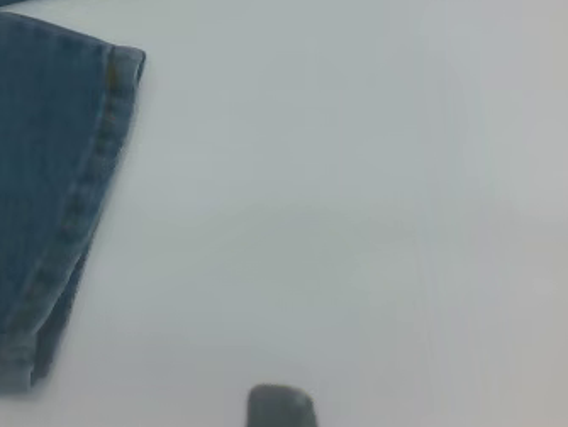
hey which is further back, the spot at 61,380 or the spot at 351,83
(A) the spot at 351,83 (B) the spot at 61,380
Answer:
A
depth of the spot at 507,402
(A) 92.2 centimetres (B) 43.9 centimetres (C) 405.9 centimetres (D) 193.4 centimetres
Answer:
B
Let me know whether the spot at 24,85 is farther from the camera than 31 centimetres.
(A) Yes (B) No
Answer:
A
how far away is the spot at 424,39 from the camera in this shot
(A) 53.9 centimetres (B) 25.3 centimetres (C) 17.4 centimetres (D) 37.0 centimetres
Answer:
A
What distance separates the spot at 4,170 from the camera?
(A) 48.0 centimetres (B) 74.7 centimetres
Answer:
A
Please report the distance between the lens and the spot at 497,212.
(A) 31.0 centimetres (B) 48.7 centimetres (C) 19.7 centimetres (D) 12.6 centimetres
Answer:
B
